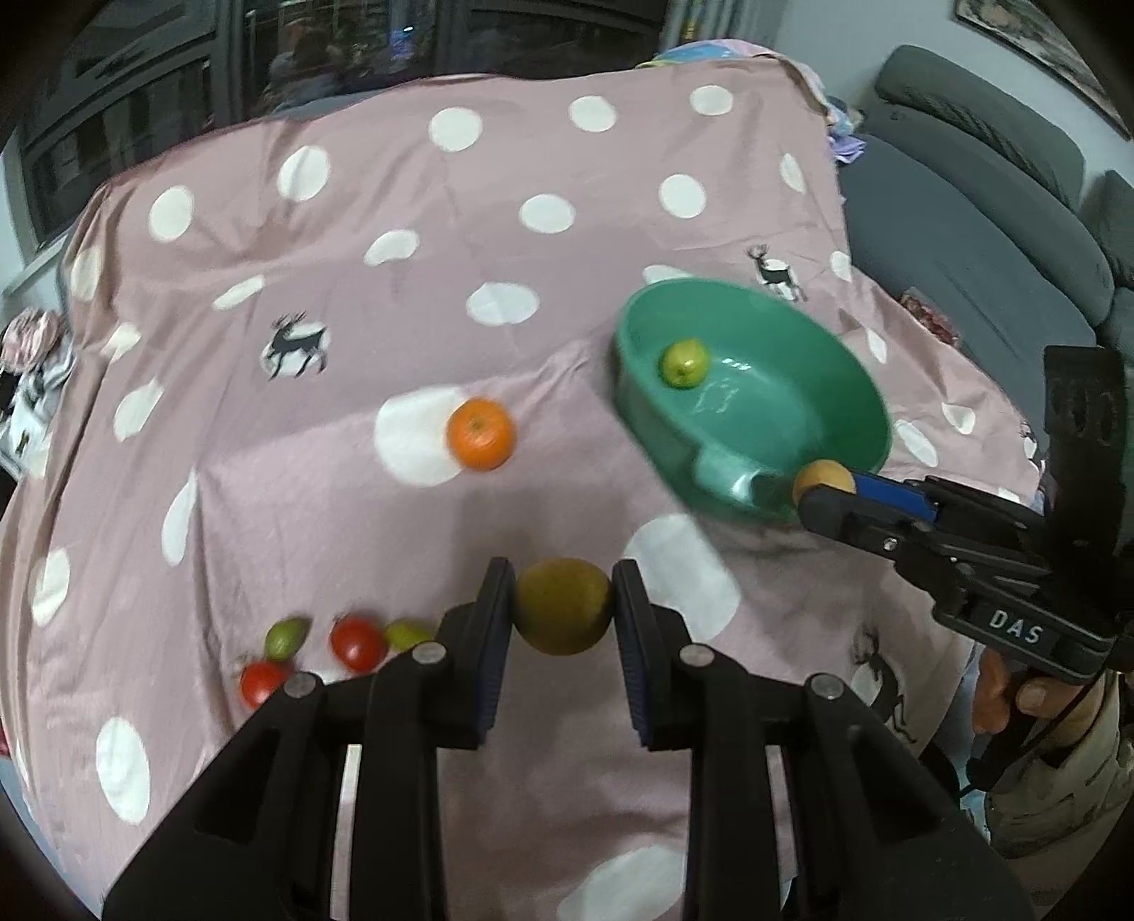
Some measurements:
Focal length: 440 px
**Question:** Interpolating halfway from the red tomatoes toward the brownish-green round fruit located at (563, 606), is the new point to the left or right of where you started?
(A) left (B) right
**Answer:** (B) right

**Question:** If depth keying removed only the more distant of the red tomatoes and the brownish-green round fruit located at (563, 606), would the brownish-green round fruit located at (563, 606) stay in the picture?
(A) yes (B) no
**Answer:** (A) yes

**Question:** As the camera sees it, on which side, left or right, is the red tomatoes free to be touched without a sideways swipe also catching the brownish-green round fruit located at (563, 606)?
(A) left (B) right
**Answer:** (A) left

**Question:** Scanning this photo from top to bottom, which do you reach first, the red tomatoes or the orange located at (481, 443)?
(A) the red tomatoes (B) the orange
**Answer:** (B) the orange

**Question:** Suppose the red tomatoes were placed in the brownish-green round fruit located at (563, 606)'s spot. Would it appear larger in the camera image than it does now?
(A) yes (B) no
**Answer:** (A) yes

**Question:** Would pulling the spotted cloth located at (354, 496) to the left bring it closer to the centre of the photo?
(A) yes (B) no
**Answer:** (B) no

